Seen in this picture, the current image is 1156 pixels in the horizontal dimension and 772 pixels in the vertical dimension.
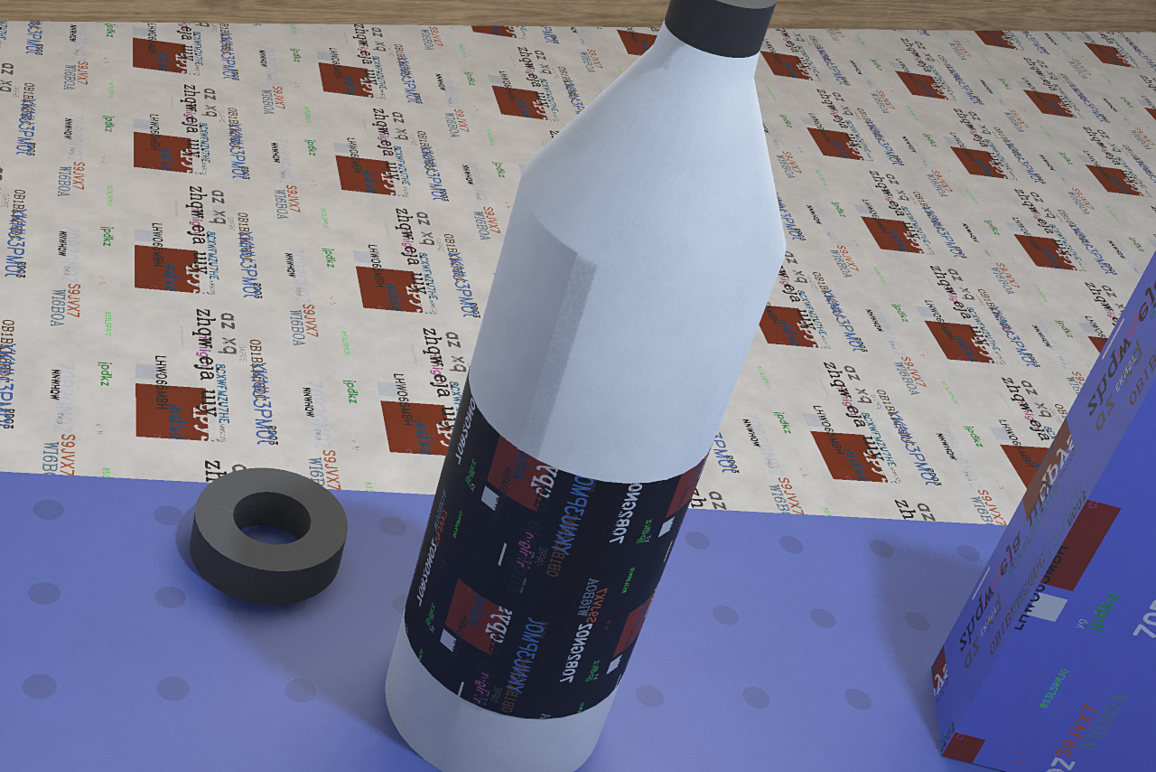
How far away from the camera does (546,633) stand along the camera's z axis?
588 mm

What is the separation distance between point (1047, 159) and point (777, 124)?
618mm

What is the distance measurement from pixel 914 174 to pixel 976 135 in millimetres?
309

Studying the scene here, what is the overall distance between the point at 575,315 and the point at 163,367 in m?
1.792

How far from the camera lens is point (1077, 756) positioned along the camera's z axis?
703 mm

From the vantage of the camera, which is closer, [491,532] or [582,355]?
[582,355]

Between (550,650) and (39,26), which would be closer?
(550,650)

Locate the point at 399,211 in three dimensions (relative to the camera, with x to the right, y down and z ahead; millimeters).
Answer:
(-285, -279, 2685)

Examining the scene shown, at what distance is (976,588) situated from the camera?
28.37 inches

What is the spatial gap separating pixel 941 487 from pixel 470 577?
6.419ft

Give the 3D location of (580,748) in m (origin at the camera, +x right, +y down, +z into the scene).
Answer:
(0.001, 0.138, 0.643)

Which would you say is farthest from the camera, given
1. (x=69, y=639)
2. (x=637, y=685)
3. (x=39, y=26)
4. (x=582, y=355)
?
(x=39, y=26)

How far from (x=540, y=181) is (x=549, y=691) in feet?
0.636

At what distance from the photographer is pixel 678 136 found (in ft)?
1.630

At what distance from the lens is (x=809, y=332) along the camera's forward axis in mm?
2709

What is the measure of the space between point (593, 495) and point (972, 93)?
3309 mm

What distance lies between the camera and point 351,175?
107.63 inches

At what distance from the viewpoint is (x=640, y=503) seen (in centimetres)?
55.8

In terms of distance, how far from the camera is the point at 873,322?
2.785 meters

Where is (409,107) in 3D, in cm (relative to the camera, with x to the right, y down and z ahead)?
(-29.7, -49.2, 297.0)

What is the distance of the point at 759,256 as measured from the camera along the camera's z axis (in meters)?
0.518

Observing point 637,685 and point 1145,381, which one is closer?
point 1145,381

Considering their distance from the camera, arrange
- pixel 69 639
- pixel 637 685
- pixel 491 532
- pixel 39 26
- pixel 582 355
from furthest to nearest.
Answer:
pixel 39 26 > pixel 637 685 > pixel 69 639 > pixel 491 532 > pixel 582 355
